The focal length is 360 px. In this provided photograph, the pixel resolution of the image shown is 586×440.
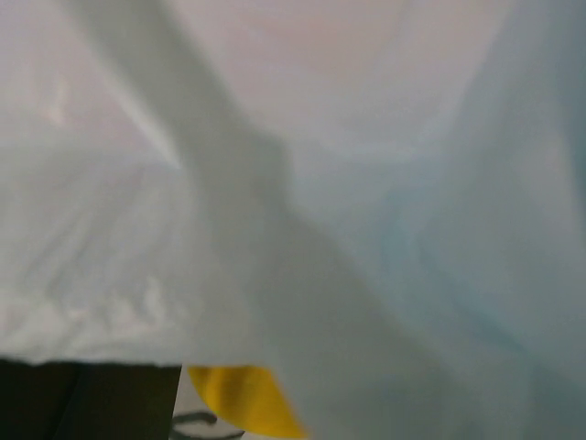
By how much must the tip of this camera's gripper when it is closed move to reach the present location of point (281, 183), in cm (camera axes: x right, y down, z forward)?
(-0.3, -4.2, 5.0)

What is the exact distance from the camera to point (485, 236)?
185mm

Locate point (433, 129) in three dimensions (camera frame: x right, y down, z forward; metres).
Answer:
(0.073, -0.048, 0.185)

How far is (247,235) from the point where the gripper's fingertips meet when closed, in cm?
4.9

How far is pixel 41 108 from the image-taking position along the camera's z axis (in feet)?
0.607

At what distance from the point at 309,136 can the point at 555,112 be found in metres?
0.121

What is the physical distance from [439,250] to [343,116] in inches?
3.43

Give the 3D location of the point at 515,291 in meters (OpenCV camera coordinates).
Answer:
(0.111, 0.034, 0.178)

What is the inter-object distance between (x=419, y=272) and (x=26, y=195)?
212mm

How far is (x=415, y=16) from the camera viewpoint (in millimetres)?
177

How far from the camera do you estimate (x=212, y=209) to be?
0.637 ft

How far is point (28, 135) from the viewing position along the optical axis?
18.6 centimetres

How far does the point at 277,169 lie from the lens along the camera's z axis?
19.8 centimetres

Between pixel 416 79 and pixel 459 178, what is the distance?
0.182 ft

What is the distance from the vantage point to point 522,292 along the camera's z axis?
0.580 feet

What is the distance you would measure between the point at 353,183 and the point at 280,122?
52mm

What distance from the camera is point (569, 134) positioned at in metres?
0.172

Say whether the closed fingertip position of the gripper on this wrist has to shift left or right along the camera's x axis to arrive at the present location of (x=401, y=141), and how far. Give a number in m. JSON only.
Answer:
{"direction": "right", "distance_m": 0.061}

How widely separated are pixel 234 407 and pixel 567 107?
19.9cm

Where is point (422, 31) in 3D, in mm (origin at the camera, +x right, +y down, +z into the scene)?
(64, -95, 177)

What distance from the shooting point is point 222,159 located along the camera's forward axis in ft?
0.641
